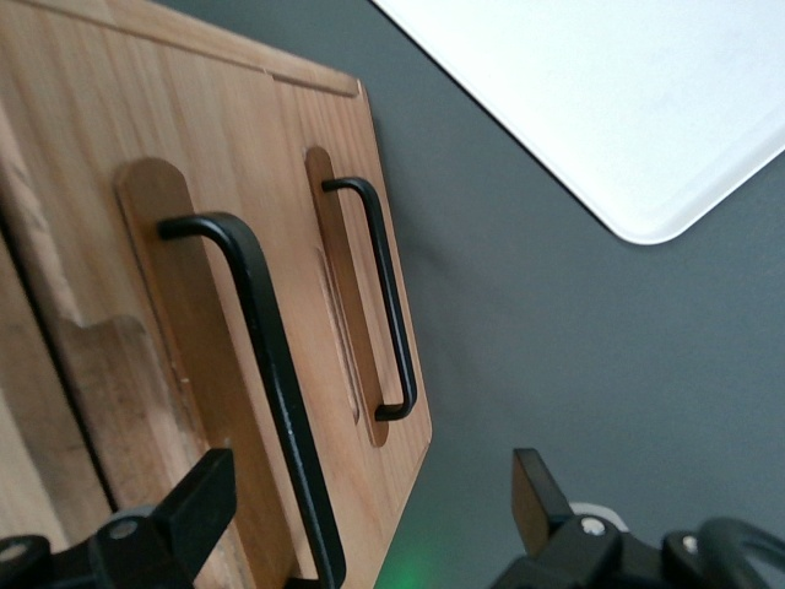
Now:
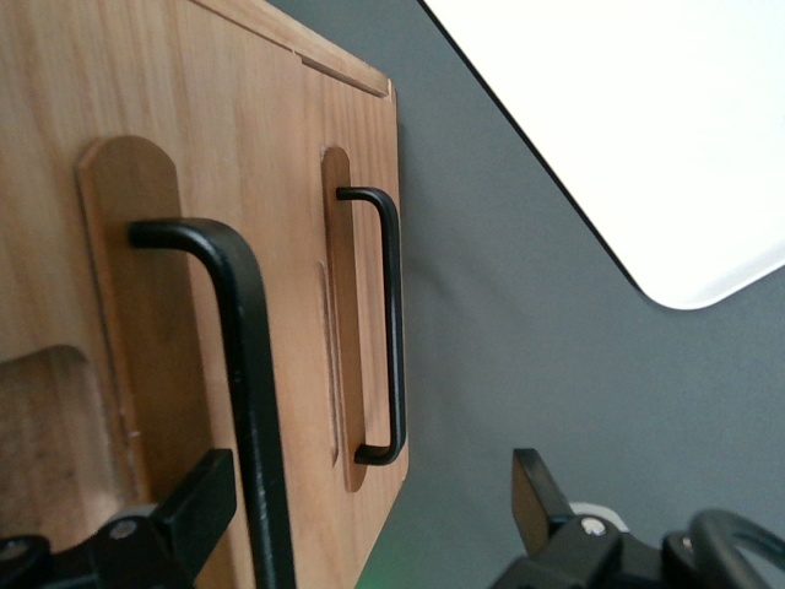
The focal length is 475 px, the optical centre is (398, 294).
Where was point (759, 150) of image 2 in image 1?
[699, 87]
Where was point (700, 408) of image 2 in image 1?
[687, 332]
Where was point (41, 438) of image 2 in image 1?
[119, 386]
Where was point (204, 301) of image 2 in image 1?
[222, 280]
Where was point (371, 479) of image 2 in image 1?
[394, 437]
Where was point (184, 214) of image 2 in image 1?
[196, 211]
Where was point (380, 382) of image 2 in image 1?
[390, 349]
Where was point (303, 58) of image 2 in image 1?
[274, 75]
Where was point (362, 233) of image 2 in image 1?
[351, 219]
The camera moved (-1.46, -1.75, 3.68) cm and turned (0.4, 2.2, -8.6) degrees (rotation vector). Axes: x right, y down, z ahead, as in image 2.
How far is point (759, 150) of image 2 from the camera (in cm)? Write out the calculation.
In image 1: (699, 87)
Lens distortion: small
Corrected for the turn = (699, 87) rotated by (-0.4, -2.2, 8.6) degrees = (700, 141)
Disparity in x = 700 − 759 = -59 px
Pixels from centre = 700 − 398 = 302 px
Depth = (focal length × move right − pixels from centre × move ahead) ÷ disparity = (475 × (-1.46) − 302 × 3.68) ÷ (-59) = (-693.5 − 1111.36) ÷ (-59) = -1804.86 ÷ (-59) = 30.6 cm
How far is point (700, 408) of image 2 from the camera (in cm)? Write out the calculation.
In image 1: (687, 332)
Lens distortion: small
Corrected for the turn = (687, 332) rotated by (-0.4, -2.2, 8.6) degrees = (654, 375)
Disparity in x = 654 − 700 = -46 px
Pixels from centre = 654 − 398 = 256 px
Depth = (focal length × move right − pixels from centre × move ahead) ÷ disparity = (475 × (-1.46) − 256 × 3.68) ÷ (-46) = (-693.5 − 942.08) ÷ (-46) = -1635.58 ÷ (-46) = 35.6 cm
